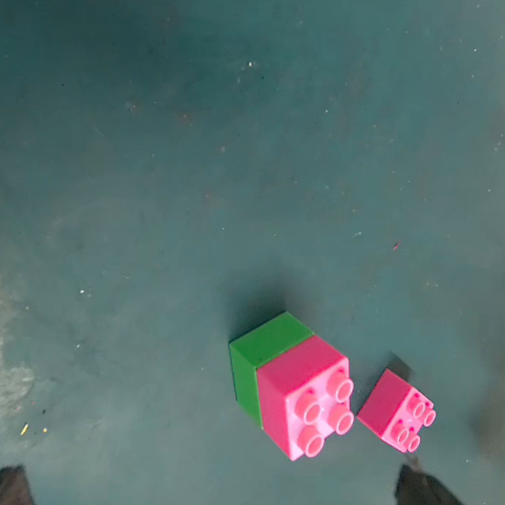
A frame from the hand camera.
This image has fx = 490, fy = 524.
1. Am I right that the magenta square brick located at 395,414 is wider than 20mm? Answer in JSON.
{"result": true}
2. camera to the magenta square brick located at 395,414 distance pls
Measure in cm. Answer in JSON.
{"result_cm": 26.8}
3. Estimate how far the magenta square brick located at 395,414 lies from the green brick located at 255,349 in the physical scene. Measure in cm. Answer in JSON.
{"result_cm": 11.9}
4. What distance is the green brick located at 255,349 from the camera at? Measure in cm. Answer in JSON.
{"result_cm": 20.0}
